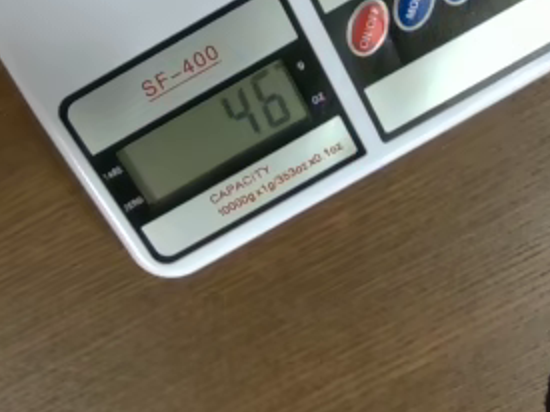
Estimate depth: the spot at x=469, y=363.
8.8 in
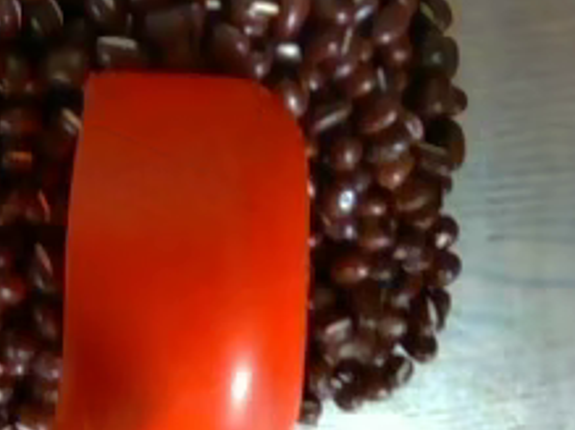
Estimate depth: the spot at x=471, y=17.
7.1 in
